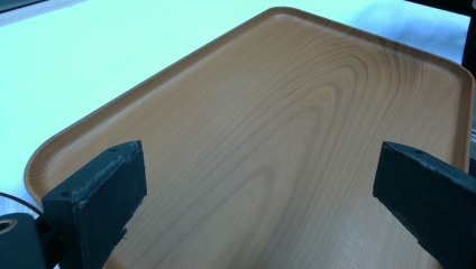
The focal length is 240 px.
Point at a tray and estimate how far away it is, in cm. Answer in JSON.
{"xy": [269, 146], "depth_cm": 20.3}
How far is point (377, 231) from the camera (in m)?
0.161
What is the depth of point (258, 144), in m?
0.204
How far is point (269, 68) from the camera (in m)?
0.276
